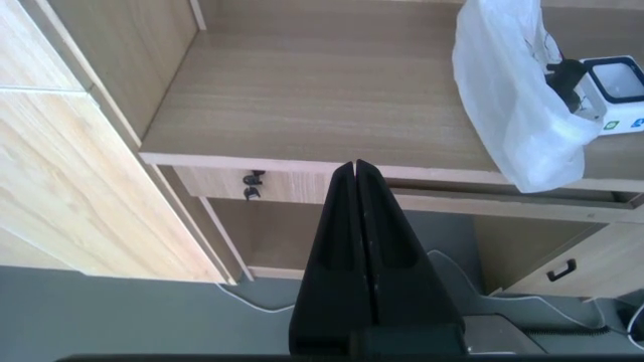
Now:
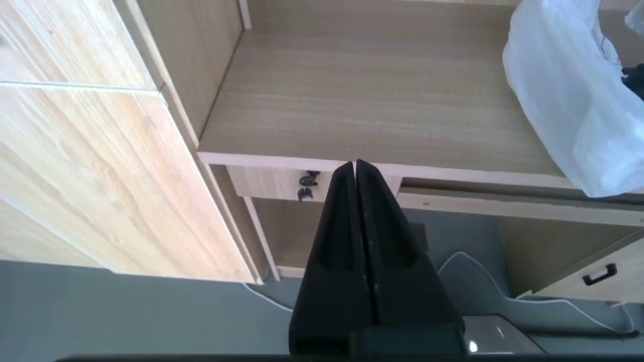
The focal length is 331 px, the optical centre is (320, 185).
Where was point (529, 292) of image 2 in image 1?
[500, 289]
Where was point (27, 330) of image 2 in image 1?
out of view
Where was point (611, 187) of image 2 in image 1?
[540, 182]
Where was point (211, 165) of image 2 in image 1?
[159, 165]
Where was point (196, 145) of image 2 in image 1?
[138, 145]
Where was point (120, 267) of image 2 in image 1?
[90, 269]
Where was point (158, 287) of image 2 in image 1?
[132, 288]
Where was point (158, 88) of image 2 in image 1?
[86, 89]
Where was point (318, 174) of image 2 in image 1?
[263, 173]
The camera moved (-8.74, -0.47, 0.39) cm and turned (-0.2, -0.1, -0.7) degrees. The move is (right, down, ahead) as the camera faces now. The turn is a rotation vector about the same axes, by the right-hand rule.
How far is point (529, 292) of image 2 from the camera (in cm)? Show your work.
Match in image 1: (500, 289)
Lens distortion: small
With the camera's turn undone = (500, 289) rotated by (0.2, 0.1, 0.7) degrees = (499, 290)
Disparity in x = 499 - 529 = -30 px
Pixels from centre = 499 - 320 = 179 px
Depth = (focal length * move right - pixels from centre * move ahead) / disparity = (331 * (-8.74) - 179 * 0.39) / (-30) = (-2892.94 - 69.81) / (-30) = -2962.75 / (-30) = 98.8 cm
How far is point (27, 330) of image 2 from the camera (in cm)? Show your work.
Match in image 1: out of view, so can't triangulate
Depth by eye ~ 100.4 cm
